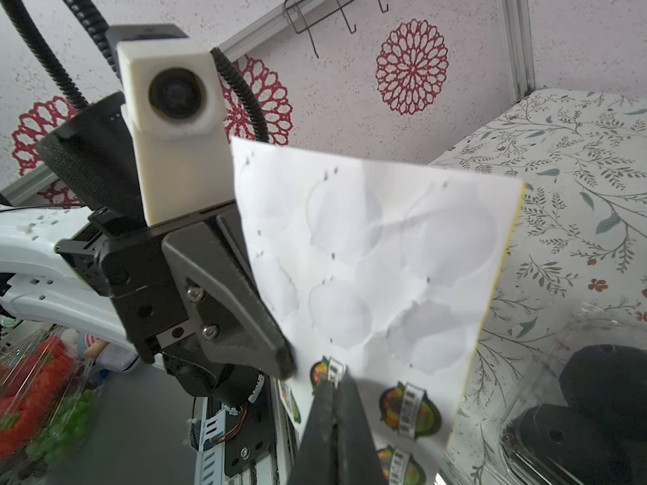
<question>Please tell me the depth of the spot at pixel (363, 322) as seen from the camera. Give it in inches. Reply in plain English.</question>
<answer>From the lens, the spot at pixel (363, 322) is about 3.3in away.</answer>
<question>Which is farther away in this picture, the spot at pixel (317, 358) or the spot at pixel (118, 395)? Reply in plain English.</question>
<answer>Checking the spot at pixel (317, 358) against the spot at pixel (118, 395), the farther from the camera turns out to be the spot at pixel (118, 395).</answer>
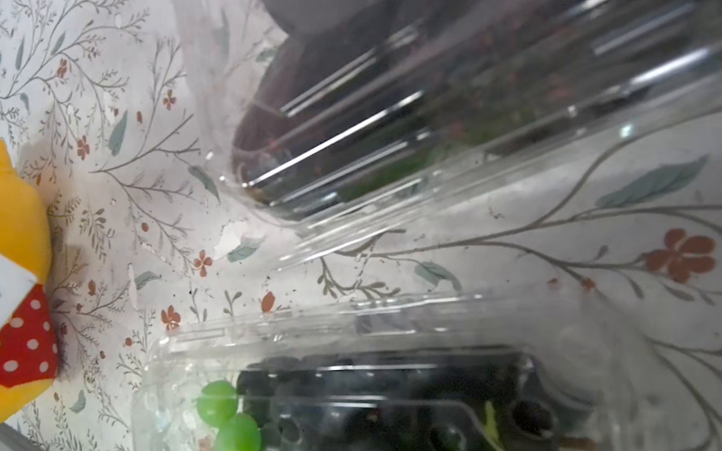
<question>Please tell me the depth of the spot at pixel (368, 177) as seen from the camera. Give it in inches. Reply in plain English.</question>
<answer>From the lens, the spot at pixel (368, 177) is about 4.1in away.</answer>
<question>Which is farther away in this picture, the spot at pixel (255, 436) or the spot at pixel (177, 191)? Reply in plain English.</question>
<answer>Checking the spot at pixel (255, 436) against the spot at pixel (177, 191), the farther from the camera turns out to be the spot at pixel (177, 191).</answer>
